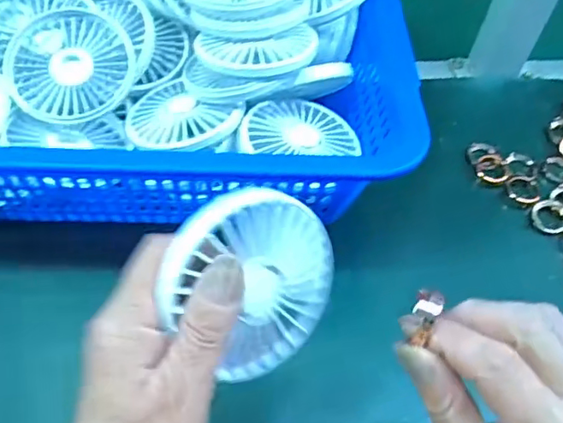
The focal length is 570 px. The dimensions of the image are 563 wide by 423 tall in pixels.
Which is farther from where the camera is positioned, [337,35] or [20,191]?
[337,35]

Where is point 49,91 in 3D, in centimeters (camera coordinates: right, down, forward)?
(-16.5, -8.5, 40.4)

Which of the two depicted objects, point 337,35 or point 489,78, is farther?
point 489,78

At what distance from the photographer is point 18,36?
408 mm

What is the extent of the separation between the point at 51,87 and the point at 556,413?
36.7 cm

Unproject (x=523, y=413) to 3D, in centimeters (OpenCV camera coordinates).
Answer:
(9.2, 7.7, 21.7)

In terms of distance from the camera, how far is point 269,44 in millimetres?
393

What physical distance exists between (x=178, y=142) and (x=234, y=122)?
1.62 inches

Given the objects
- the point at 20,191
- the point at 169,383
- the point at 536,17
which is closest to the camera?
the point at 169,383

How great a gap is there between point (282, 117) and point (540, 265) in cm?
22.9

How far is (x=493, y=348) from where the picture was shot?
0.228 metres

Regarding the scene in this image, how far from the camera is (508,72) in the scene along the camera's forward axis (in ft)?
1.793

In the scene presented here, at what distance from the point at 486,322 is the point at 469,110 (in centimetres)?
33.3

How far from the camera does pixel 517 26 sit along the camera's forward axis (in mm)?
513

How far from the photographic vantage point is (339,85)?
0.441 m

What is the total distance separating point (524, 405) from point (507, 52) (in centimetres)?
40.4

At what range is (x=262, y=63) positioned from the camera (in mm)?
384

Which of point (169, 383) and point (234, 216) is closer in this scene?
point (169, 383)

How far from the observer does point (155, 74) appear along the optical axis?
44.5 centimetres

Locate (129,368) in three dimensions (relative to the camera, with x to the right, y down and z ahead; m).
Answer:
(-0.060, 0.062, 0.223)

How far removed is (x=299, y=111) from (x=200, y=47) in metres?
0.085

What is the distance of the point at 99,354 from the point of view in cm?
22.7

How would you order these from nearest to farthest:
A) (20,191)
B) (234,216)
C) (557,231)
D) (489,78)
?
(234,216), (20,191), (557,231), (489,78)
